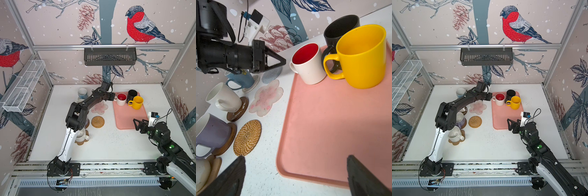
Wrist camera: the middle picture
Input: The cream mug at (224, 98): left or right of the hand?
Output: Left.
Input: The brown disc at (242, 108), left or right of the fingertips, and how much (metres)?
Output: 0.207 m to the left.
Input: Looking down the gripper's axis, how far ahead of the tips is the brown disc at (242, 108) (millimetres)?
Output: About 328 mm.
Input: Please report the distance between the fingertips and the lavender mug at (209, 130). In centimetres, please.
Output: About 36.3 cm.
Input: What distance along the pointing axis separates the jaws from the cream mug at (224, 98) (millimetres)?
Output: About 300 mm.
